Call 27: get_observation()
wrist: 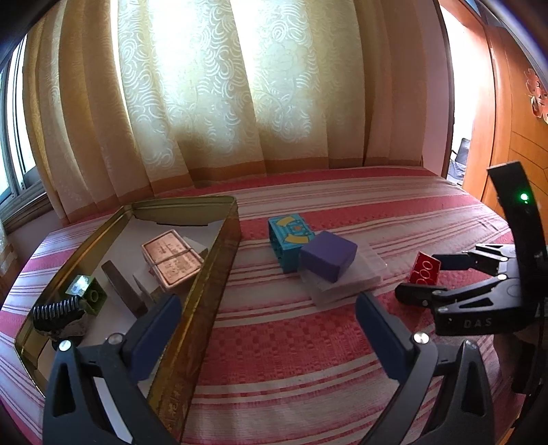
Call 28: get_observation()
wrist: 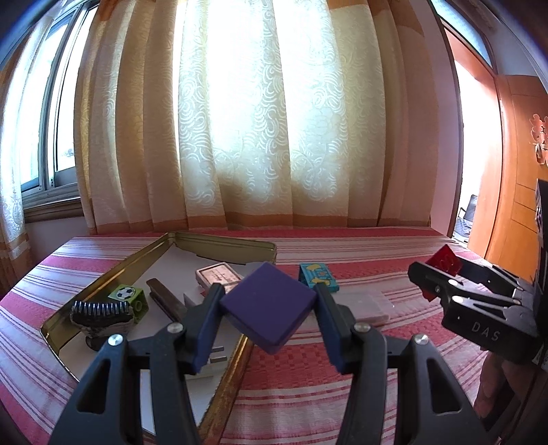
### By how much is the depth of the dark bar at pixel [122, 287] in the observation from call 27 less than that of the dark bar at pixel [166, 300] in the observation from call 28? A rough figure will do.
4 cm

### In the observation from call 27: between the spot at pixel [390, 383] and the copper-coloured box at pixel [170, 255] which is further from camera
The copper-coloured box at pixel [170, 255]

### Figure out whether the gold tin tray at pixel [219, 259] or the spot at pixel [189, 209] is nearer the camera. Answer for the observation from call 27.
The gold tin tray at pixel [219, 259]

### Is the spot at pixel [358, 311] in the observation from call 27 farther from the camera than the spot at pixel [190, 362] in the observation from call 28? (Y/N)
Y

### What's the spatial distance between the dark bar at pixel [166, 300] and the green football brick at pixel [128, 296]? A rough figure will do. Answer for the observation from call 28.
5 cm

